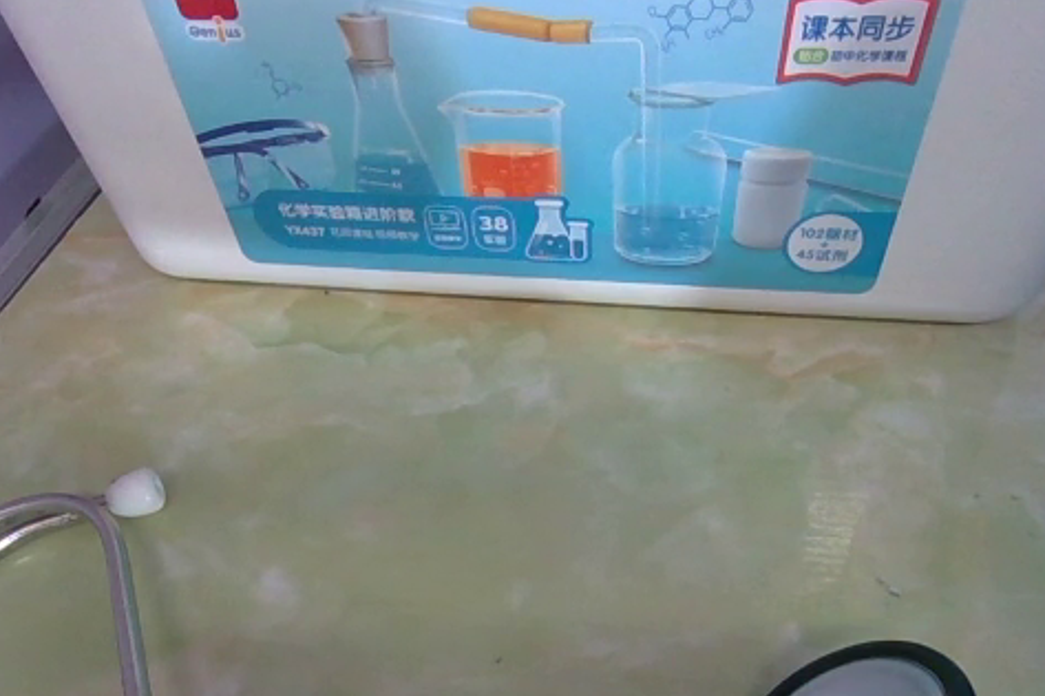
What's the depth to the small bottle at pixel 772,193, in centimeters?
21.5 cm from the camera.
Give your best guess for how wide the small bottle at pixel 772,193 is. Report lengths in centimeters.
About 1.7 cm.
